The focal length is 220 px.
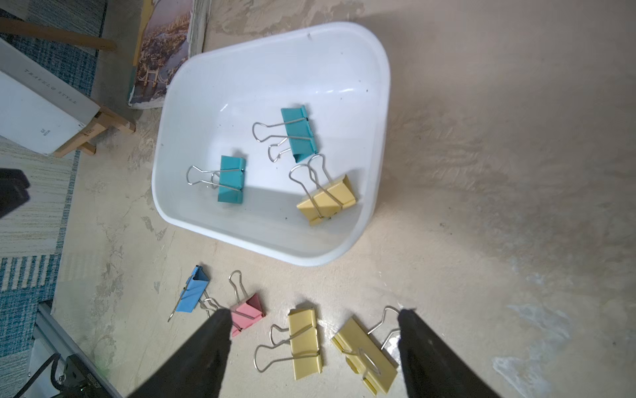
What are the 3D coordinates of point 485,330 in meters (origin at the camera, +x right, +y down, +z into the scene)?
(0.122, 0.089, 0.160)

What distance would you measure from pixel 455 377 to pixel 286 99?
0.838 ft

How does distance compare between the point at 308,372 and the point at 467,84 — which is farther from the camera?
the point at 308,372

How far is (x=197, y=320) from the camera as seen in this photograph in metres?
0.296

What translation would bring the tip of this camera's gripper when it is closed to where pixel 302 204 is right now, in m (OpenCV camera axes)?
(-0.012, -0.044, 0.116)

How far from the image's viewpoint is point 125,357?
36.1 centimetres

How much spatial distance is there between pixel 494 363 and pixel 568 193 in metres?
0.119

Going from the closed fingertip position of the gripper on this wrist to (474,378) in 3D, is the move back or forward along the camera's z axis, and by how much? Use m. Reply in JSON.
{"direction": "back", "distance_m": 0.033}

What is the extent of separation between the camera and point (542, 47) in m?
0.160

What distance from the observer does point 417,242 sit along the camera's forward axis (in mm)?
185

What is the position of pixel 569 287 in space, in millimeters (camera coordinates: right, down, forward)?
(163, 54, 143)

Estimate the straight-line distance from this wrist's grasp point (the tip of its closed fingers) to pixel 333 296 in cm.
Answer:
12.6

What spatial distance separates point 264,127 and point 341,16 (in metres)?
0.138

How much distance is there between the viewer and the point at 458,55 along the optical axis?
0.183 metres

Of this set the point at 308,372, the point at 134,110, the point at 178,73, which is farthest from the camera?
the point at 134,110

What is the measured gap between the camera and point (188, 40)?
1.061 ft

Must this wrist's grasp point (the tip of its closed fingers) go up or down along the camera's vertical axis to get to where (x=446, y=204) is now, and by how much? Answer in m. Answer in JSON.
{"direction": "up", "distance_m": 0.045}

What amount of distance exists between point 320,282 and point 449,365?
0.535 ft

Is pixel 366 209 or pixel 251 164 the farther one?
pixel 251 164

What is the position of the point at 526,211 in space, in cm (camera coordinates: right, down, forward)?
(14.8, 1.0, 15.6)

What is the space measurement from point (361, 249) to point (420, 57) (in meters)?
0.168

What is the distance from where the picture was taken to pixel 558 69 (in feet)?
0.508

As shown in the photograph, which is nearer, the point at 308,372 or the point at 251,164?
the point at 308,372

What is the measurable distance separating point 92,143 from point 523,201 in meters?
0.717

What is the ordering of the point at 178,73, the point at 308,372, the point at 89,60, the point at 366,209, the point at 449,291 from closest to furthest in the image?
the point at 366,209
the point at 449,291
the point at 308,372
the point at 178,73
the point at 89,60

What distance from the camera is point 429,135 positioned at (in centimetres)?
18.8

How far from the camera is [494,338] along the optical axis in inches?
6.18
